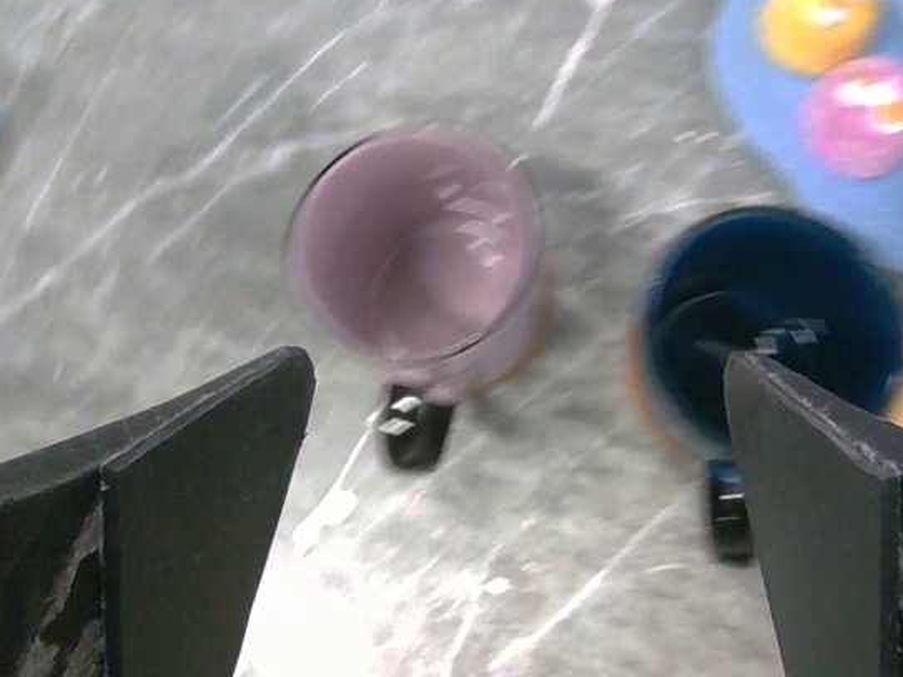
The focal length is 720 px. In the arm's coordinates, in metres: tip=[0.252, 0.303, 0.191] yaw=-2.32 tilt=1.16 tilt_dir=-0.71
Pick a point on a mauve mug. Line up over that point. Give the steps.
Mauve mug: pixel (416, 220)
Going straight down, the gripper lands at: (570, 434)
Offset right in the picture ≈ -0.067 m
Offset up in the picture ≈ 0.092 m
Picture right, in the arm's axes = (cos(yaw), sin(yaw)) = (cos(-2.32), sin(-2.32)) = (-0.681, -0.732)
Picture up, in the arm's axes = (-sin(yaw), cos(yaw)) = (0.732, -0.681)
Move = offset right × picture right + offset up × picture up = -0.067 × (-0.681, -0.732) + 0.092 × (0.732, -0.681) = (0.113, -0.014) m
Goal = tip + move = (0.252, 0.303) + (0.113, -0.014) = (0.365, 0.289) m
Distance to move = √(0.113² + (-0.014)²) = 0.114 m
Lined up before moving (within 0.02 m)? 0.114 ≥ 0.02, so no
